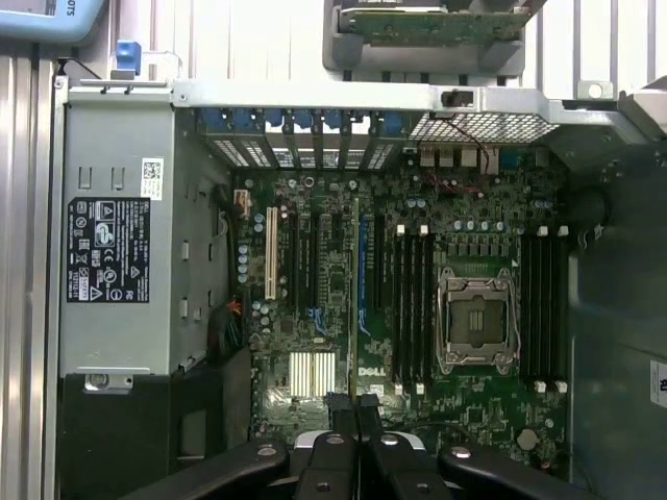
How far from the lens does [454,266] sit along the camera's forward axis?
0.40m

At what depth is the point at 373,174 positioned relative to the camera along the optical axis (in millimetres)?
397

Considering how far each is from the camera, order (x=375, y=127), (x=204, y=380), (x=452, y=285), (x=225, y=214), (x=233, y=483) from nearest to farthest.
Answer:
(x=233, y=483)
(x=204, y=380)
(x=375, y=127)
(x=225, y=214)
(x=452, y=285)

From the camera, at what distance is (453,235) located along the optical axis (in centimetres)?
39.6

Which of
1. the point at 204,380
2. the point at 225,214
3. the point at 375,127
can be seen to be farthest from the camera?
the point at 225,214

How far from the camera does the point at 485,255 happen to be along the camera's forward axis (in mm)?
395

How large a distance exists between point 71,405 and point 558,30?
540 millimetres

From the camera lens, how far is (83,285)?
246mm

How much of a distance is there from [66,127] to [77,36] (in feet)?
0.68

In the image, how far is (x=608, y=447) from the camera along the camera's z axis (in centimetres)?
33.7

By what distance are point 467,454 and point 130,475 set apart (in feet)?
0.76

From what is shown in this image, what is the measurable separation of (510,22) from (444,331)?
0.28 m

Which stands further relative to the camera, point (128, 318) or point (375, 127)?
point (375, 127)

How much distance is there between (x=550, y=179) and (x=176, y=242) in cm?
35.0

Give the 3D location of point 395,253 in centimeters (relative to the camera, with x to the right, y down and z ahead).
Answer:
(6.0, -0.1, 39.3)

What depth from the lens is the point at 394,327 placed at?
1.283ft

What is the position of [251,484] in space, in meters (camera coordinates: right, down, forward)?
(-0.017, 0.047, 0.084)

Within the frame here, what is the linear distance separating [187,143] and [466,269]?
272 mm

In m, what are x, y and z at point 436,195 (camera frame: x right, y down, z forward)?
(0.100, -0.058, 0.397)

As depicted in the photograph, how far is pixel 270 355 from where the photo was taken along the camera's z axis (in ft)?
1.28

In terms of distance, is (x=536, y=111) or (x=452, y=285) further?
(x=452, y=285)

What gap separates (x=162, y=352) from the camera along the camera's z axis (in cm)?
24.7

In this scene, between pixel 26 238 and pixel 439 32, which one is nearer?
pixel 439 32
